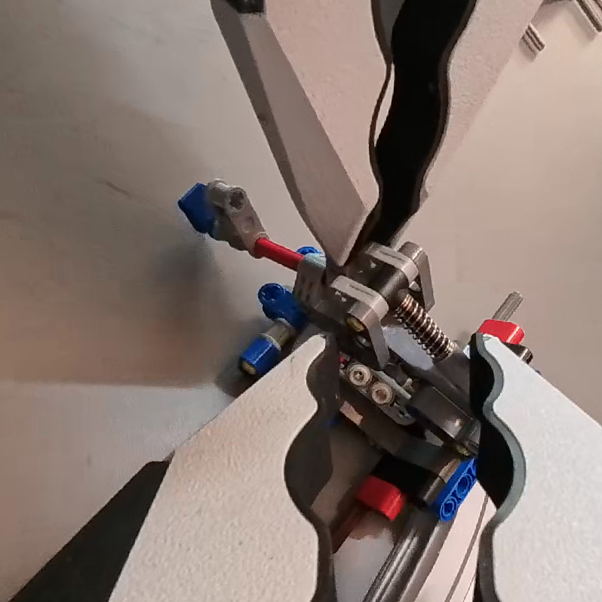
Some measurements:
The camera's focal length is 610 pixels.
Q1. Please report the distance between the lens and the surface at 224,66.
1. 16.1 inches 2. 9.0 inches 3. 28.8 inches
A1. 2

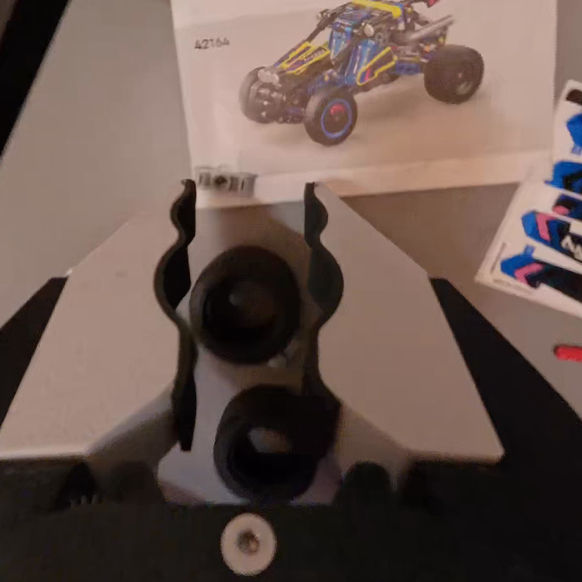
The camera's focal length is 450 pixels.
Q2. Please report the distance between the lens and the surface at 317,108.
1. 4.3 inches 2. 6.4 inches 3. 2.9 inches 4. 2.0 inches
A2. 2

